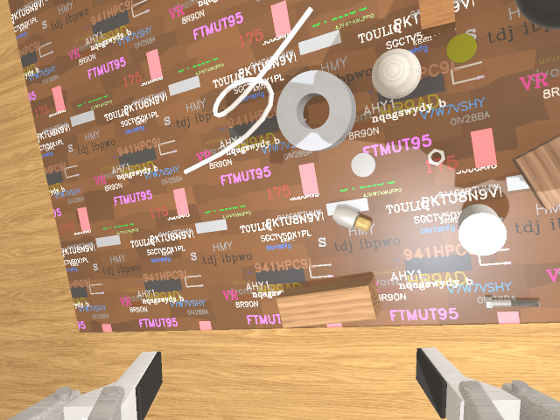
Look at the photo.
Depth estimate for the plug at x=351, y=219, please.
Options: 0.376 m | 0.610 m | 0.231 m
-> 0.376 m
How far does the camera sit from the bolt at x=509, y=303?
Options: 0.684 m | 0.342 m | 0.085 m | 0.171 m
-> 0.342 m
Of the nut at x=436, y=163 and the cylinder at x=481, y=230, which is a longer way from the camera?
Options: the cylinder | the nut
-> the nut
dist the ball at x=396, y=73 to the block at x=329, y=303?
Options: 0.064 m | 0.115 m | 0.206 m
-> 0.206 m
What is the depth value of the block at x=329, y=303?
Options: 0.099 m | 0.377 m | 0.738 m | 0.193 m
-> 0.377 m
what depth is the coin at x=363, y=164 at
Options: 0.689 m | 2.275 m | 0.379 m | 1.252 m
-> 0.379 m
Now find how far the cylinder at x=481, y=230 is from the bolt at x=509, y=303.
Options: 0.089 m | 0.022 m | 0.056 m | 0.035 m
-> 0.089 m
